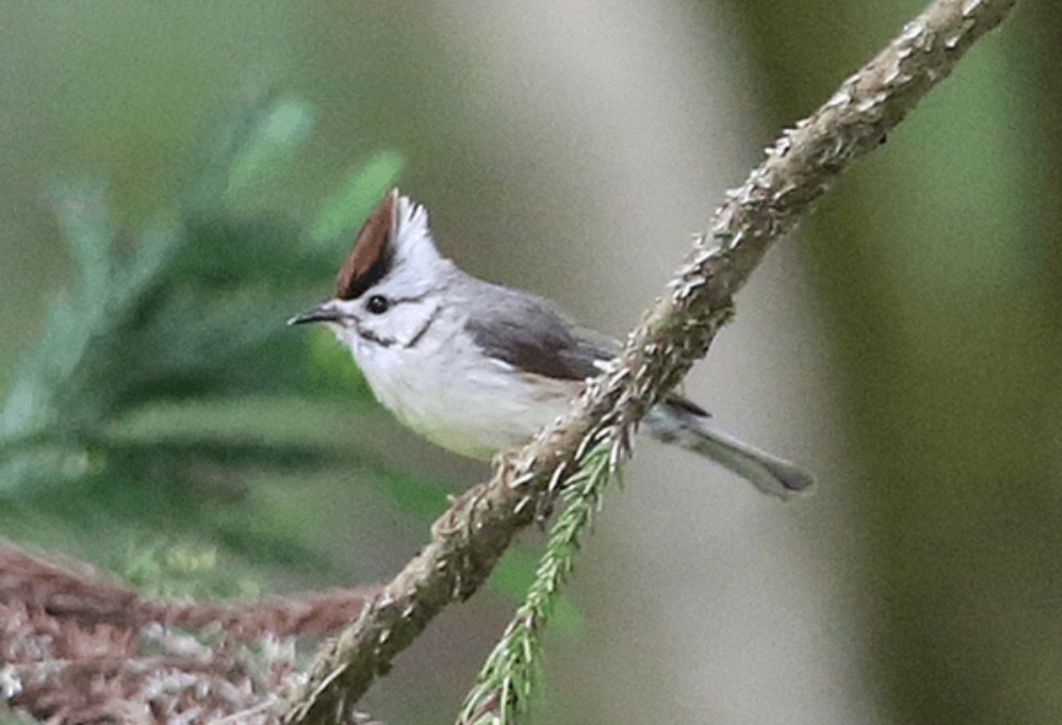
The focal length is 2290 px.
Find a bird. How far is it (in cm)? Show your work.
Position in the image: (488, 351)
Edge pixels: (339, 284), (807, 490)
Size in the image = √((807 - 339)² + (490 - 284)²) = 511 px
Actual size ≈ 11.2 cm
Depth = focal length × actual size / size in the image = 2290 × 11.2 / 511 = 50.2 cm
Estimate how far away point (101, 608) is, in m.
0.497
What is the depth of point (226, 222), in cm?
60.1
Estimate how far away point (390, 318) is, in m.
0.509
